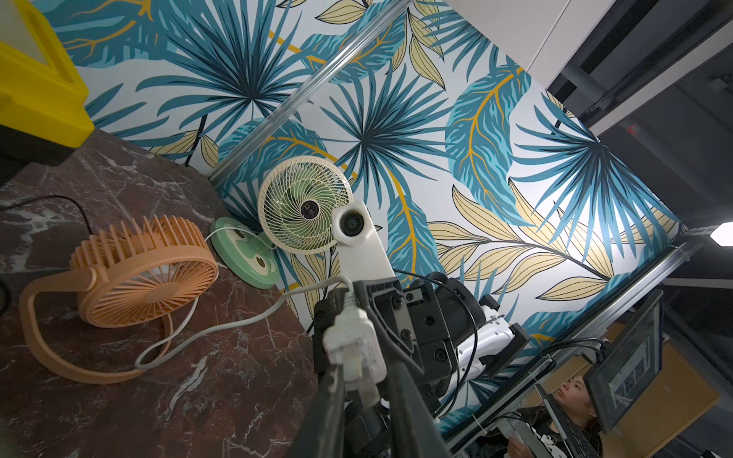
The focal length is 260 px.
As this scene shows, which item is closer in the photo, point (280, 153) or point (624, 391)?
point (624, 391)

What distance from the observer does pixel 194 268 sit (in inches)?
12.41

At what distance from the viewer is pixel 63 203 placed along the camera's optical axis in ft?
1.203

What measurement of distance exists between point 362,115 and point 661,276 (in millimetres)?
879

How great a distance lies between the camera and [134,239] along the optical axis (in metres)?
0.273

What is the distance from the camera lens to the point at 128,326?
33.0 cm

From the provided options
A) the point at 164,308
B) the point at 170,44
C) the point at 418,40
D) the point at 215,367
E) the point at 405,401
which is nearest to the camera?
the point at 405,401

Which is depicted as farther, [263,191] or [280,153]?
[280,153]

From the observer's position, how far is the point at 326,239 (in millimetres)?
677

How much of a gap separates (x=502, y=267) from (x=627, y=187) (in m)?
0.371

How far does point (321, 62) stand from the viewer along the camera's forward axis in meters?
0.849

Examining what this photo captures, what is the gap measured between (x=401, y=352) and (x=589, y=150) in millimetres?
856

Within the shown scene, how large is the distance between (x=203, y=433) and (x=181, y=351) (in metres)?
0.108

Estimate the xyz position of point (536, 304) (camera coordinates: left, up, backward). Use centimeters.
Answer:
(-45.7, -19.0, -68.5)

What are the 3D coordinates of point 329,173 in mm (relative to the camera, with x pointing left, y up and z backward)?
(89, 128, -639)

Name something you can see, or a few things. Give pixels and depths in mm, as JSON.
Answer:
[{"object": "plug", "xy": [355, 345], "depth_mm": 94}]

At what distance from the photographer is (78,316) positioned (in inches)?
11.54

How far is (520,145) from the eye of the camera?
0.736 m
